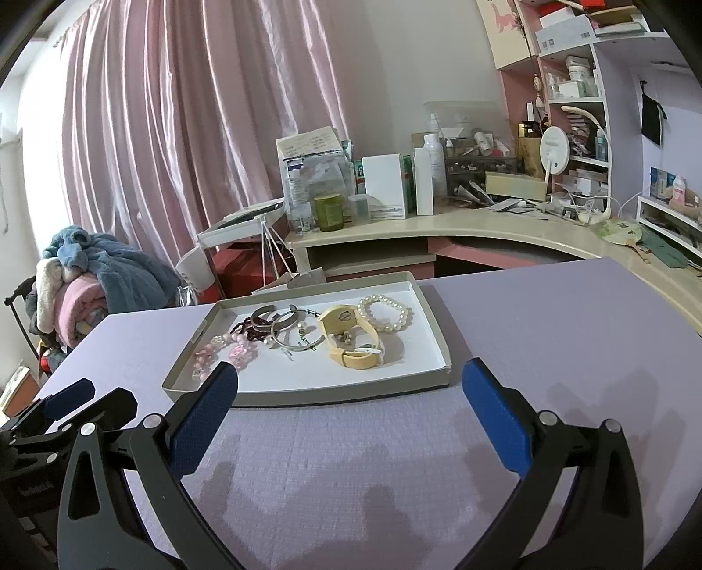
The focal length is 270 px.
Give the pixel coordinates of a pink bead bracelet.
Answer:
(228, 346)

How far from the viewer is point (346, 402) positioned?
22.6 centimetres

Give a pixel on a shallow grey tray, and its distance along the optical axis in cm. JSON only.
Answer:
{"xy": [306, 394], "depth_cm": 21.7}

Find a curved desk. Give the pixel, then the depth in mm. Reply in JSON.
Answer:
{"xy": [482, 223], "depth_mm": 637}

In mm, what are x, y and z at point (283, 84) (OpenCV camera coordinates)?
(-257, -768, 807)

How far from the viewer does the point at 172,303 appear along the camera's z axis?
105.9cm

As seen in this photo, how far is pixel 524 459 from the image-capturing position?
53mm

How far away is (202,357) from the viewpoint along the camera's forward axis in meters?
0.296

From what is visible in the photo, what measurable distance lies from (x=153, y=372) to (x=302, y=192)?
563 mm

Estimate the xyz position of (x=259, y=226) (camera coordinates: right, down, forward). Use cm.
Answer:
(-22.8, -14.7, 64.3)

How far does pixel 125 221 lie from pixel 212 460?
136.9 centimetres

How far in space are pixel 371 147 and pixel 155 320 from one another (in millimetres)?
923

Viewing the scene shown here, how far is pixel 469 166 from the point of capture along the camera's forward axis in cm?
83.4

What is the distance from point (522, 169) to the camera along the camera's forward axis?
843mm

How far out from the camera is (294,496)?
0.149m

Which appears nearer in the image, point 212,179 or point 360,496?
point 360,496

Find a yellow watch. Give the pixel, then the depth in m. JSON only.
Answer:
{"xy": [351, 337], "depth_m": 0.305}

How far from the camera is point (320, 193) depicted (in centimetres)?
73.1

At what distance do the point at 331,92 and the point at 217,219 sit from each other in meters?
0.667

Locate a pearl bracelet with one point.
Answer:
(386,311)

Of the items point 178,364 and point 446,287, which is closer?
point 178,364

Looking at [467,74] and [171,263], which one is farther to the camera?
[171,263]
